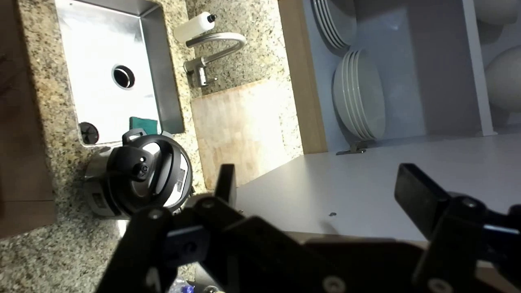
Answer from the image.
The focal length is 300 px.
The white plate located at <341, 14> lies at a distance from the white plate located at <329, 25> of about 93 mm.
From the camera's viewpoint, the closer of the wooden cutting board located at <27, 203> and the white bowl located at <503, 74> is the white bowl.
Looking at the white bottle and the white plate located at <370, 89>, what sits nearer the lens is the white plate.
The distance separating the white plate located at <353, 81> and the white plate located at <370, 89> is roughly 85 mm.
